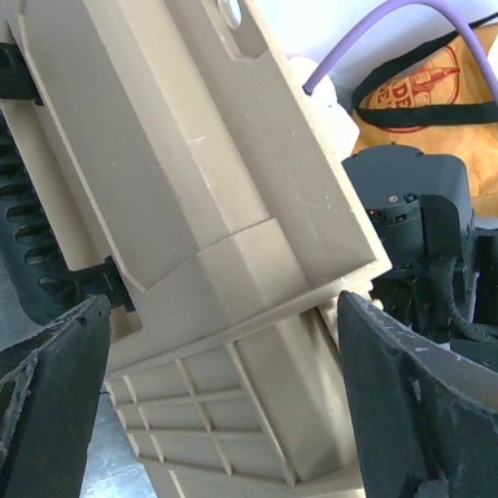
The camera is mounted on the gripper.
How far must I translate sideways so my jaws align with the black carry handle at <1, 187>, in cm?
9.5 cm left, roughly.

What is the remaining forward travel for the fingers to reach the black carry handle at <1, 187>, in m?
That'd be 0.076 m.

